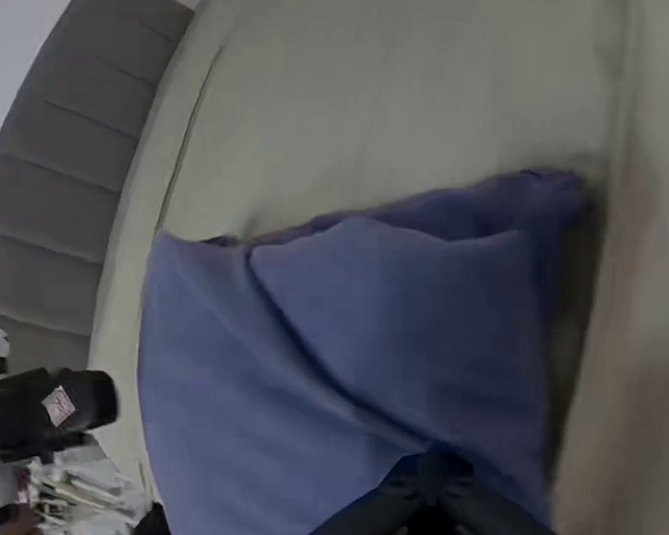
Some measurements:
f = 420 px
Which one's nearer, the spot at pixel column 479, row 375 or the spot at pixel column 475, row 124?
Options: the spot at pixel column 475, row 124 | the spot at pixel column 479, row 375
the spot at pixel column 479, row 375
Please identify which of the spot at pixel column 92, row 58 and the spot at pixel column 482, row 431 is nearest the camera.
Options: the spot at pixel column 482, row 431 | the spot at pixel column 92, row 58
the spot at pixel column 482, row 431
In this picture, how far from the camera is the spot at pixel column 661, row 287?
Options: 8.1cm | 5.0cm
8.1cm
The spot at pixel column 657, row 82 vs the spot at pixel column 585, row 61: is the first one nearer the camera?
Options: Yes | No
Yes
In the actual world, the spot at pixel column 585, row 61 is how far from the spot at pixel column 482, row 431?
Options: 37.0cm | 20.8cm | 11.7cm | 6.6cm
11.7cm
